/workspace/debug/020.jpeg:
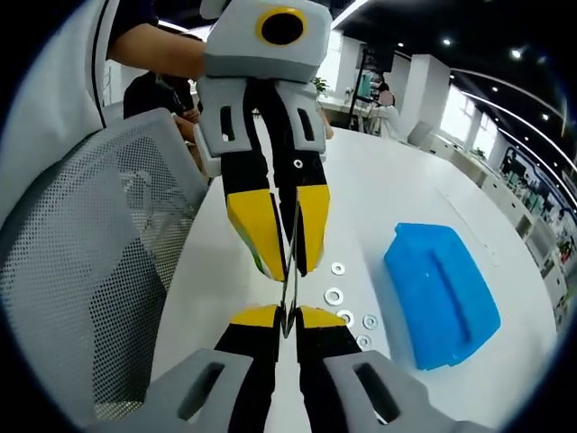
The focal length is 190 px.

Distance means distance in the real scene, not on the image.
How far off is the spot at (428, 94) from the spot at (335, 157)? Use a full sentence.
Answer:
As the crow flies, the spot at (335, 157) to the spot at (428, 94) is 420.9 cm.
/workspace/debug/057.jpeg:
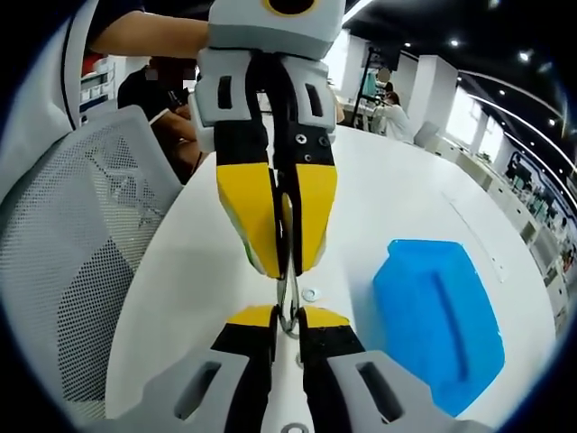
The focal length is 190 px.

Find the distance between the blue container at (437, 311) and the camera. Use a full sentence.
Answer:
The camera sees the blue container at (437, 311) at a depth of 14.7 cm.
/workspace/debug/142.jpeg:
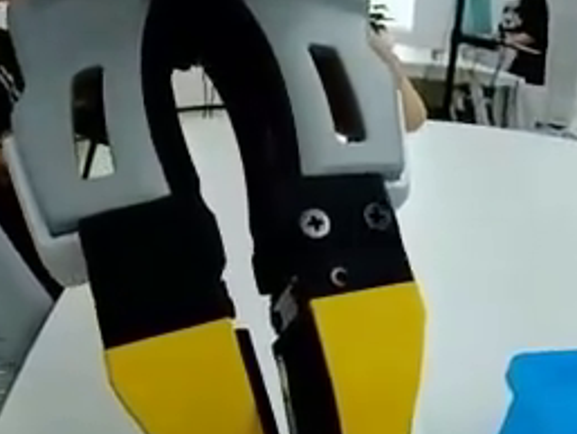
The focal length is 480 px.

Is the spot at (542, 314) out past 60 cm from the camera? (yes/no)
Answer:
no
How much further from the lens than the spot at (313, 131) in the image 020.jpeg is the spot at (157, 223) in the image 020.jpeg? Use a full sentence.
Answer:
The camera's distance to the spot at (157, 223) in the image 020.jpeg is greater than its distance to the spot at (313, 131) in the image 020.jpeg by 13.2 cm.
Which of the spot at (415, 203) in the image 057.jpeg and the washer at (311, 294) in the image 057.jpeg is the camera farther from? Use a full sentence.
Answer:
Between the spot at (415, 203) in the image 057.jpeg and the washer at (311, 294) in the image 057.jpeg, the more distant from the lens is the spot at (415, 203) in the image 057.jpeg.
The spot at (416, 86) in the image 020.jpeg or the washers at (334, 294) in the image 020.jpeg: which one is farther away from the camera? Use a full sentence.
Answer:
Of the spot at (416, 86) in the image 020.jpeg and the washers at (334, 294) in the image 020.jpeg, the one with the larger depth is the spot at (416, 86) in the image 020.jpeg.
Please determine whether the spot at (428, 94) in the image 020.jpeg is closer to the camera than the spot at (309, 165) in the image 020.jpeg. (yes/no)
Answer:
no
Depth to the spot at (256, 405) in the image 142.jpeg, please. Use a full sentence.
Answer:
The depth of the spot at (256, 405) in the image 142.jpeg is 6.9 cm.
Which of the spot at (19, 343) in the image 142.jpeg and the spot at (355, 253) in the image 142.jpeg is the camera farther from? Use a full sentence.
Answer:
Of the spot at (19, 343) in the image 142.jpeg and the spot at (355, 253) in the image 142.jpeg, the camera is farther from the spot at (19, 343) in the image 142.jpeg.
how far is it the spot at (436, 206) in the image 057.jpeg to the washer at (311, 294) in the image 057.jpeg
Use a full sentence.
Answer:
As the crow flies, the spot at (436, 206) in the image 057.jpeg to the washer at (311, 294) in the image 057.jpeg is 35.1 cm.
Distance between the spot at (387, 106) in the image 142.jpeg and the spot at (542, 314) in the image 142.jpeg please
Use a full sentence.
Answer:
Taking depth into account, the spot at (387, 106) in the image 142.jpeg and the spot at (542, 314) in the image 142.jpeg are 25.0 cm apart.
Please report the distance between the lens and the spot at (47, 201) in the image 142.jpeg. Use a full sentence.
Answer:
The camera depth at the spot at (47, 201) in the image 142.jpeg is 7.5 cm.
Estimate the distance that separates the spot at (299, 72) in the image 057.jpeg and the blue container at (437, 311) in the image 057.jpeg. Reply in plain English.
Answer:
Straight-line distance, the spot at (299, 72) in the image 057.jpeg to the blue container at (437, 311) in the image 057.jpeg: 25.5 cm.
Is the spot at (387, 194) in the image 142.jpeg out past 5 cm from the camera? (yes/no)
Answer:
yes
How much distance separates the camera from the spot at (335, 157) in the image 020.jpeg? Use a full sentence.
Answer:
The photo places the spot at (335, 157) in the image 020.jpeg at a depth of 45.9 cm.
